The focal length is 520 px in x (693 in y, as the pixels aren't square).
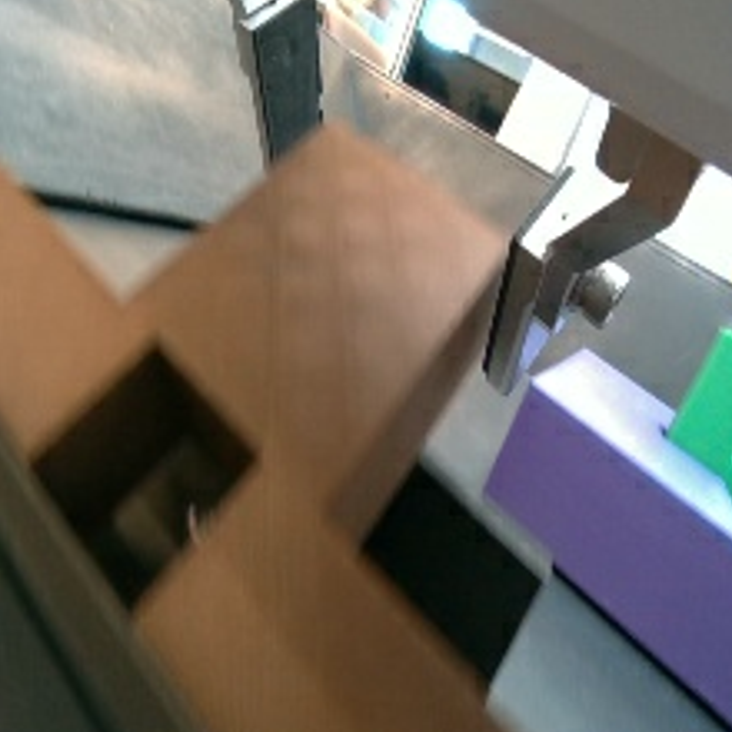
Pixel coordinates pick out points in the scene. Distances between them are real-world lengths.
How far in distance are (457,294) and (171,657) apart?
0.081m

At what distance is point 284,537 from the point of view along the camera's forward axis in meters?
0.091

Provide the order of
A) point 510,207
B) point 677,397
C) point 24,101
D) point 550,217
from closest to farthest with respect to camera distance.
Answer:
point 550,217
point 24,101
point 677,397
point 510,207

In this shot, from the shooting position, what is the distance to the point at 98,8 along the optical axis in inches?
12.07

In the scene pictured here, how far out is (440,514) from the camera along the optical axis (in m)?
0.130

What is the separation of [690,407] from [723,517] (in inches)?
3.45

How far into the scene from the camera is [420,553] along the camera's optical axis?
13.4 cm

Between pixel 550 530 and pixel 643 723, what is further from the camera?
pixel 550 530

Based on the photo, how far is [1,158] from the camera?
24.3 cm

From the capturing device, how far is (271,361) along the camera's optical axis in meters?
0.110

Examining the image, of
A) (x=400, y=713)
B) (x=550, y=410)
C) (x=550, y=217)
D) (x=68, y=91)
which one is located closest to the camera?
(x=400, y=713)

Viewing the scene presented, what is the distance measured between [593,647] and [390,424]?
158 mm

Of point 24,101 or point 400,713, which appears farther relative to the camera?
point 24,101

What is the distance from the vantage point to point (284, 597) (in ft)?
0.282

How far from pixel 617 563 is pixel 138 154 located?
0.306m

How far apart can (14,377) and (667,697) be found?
0.795ft

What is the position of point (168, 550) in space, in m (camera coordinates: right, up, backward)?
(-0.050, -0.035, -0.130)

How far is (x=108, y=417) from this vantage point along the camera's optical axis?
109 mm

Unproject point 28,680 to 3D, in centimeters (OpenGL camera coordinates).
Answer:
(-6.7, -4.7, -10.1)

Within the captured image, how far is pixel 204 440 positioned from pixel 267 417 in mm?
33

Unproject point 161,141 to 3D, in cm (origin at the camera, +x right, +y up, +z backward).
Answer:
(-13.1, 10.8, -32.8)

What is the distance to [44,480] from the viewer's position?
4.02 inches

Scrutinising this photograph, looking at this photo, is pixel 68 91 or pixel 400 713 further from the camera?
pixel 68 91
